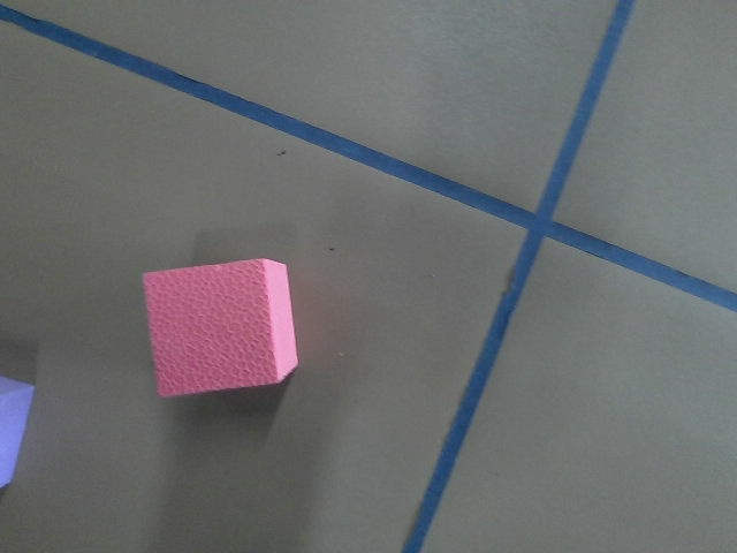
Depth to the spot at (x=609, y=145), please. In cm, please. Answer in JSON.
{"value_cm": 31.6}
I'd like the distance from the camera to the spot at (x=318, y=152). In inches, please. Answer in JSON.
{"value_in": 12.5}
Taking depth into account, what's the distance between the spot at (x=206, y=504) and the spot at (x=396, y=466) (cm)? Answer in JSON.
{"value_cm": 11.4}
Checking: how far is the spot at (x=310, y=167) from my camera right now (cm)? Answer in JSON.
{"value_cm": 31.8}
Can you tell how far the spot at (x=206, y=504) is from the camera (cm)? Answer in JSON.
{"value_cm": 31.4}
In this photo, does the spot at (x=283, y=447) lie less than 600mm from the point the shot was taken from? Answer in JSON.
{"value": true}
